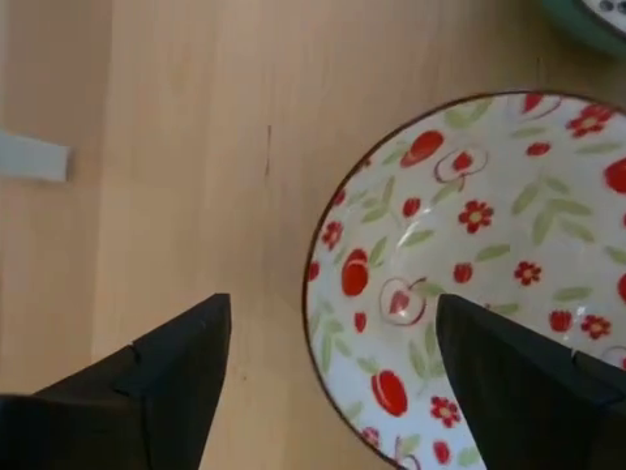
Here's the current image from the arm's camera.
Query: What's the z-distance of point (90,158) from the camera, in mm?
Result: 184 millimeters
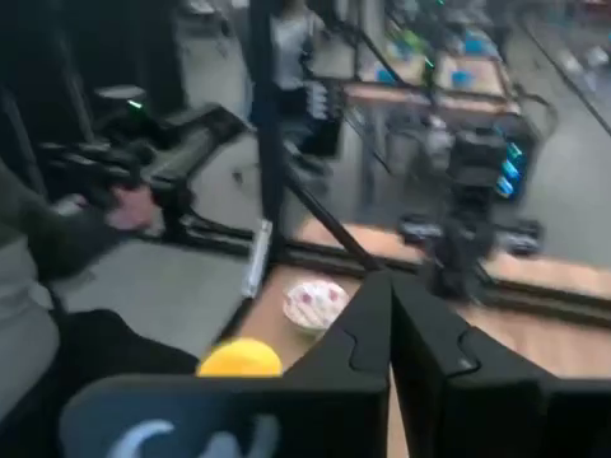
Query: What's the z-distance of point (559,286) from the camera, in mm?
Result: 756 millimeters
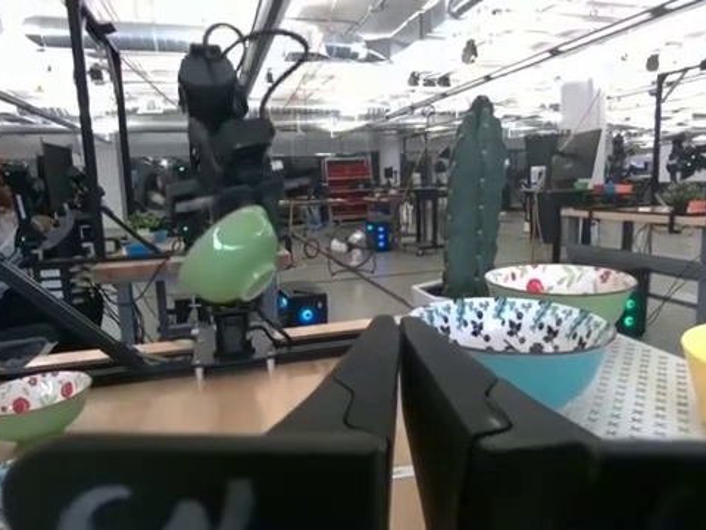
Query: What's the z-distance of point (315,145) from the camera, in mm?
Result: 4900 millimeters
